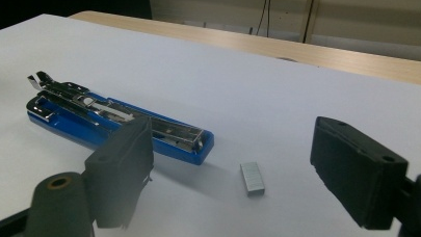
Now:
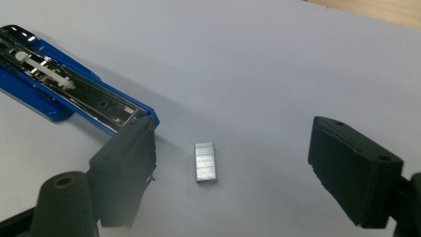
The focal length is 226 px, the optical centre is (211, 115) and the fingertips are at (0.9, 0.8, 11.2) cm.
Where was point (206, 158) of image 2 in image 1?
[252, 173]
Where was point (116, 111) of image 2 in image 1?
[182, 134]
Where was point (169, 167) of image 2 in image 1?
[221, 186]
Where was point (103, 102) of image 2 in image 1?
[169, 129]
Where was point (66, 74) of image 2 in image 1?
[129, 112]
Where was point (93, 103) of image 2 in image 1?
[161, 130]
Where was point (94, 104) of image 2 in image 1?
[161, 131]
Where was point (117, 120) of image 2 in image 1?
[185, 139]
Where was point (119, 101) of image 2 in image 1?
[183, 127]
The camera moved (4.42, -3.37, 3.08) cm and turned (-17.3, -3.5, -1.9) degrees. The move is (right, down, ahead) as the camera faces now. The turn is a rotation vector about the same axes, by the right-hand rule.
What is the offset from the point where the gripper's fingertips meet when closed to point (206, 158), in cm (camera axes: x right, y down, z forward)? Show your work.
In image 1: (252, 173)
Lens distortion: small
Corrected for the turn = (252, 173) rotated by (17.3, 3.5, 1.9) degrees = (264, 105)
Shift in x = 264 - 206 = 58 px
Pixels from centre = 264 - 211 = 53 px
Depth = (focal length * move right - pixels from centre * move ahead) / shift = (226 * 4.42 - 53 * 3.08) / 58 = (998.92 - 163.24) / 58 = 835.68 / 58 = 14.4 cm
Right of the camera = (x - centre x) * depth / focal length = (206 - 211) * 14.4 / 226 = -0.3 cm
Down from the camera = (y - centre y) * depth / focal length = (158 - 115) * 14.4 / 226 = 2.7 cm
Offset = (right, down, depth) - fingertips = (-0.3, 2.7, 14.4) - (0.9, 0.8, 11.2) = (-1.2, 1.9, 3.2) cm
Would the fingertips close on that exact spot? no
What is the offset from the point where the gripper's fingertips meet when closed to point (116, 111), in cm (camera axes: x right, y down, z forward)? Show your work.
In image 1: (182, 134)
Lens distortion: small
Corrected for the turn = (182, 134) rotated by (17.3, 3.5, 1.9) degrees = (196, 64)
Shift in x = 196 - 116 = 80 px
Pixels from centre = 196 - 211 = -15 px
Depth = (focal length * move right - pixels from centre * move ahead) / shift = (226 * 4.42 - (-15) * 3.08) / 80 = (998.92 - (-46.2)) / 80 = 1045.12 / 80 = 13.1 cm
Right of the camera = (x - centre x) * depth / focal length = (116 - 211) * 13.1 / 226 = -5.5 cm
Down from the camera = (y - centre y) * depth / focal length = (111 - 115) * 13.1 / 226 = -0.2 cm
Offset = (right, down, depth) - fingertips = (-5.5, -0.2, 13.1) - (0.9, 0.8, 11.2) = (-6.4, -1.0, 1.9) cm
Would the fingertips close on that exact spot? no
